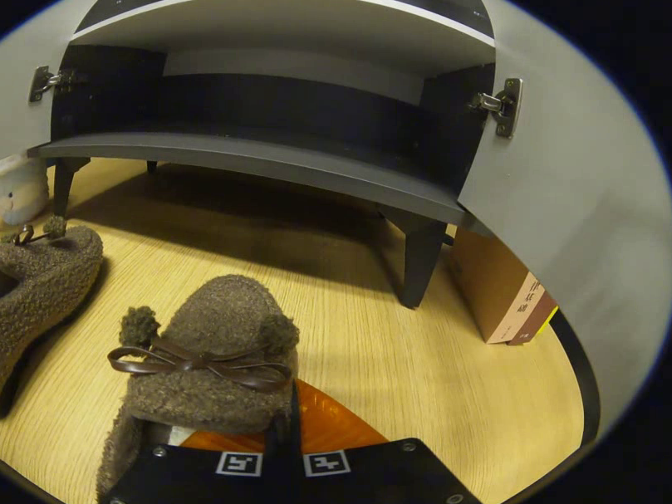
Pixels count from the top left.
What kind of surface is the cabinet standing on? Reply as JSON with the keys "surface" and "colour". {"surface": "wood-grain floor", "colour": "light yellowish brown"}
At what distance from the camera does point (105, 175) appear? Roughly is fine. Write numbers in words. Thirty-six centimetres.
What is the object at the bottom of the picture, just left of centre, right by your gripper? It is a fuzzy brown slipper-like shoe with a leather-look bow and pom-poms.
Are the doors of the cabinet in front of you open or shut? Wide open
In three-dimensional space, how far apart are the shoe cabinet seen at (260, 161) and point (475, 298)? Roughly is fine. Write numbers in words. Thirty-one centimetres.
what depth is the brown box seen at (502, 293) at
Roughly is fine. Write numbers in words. Twenty-six centimetres.
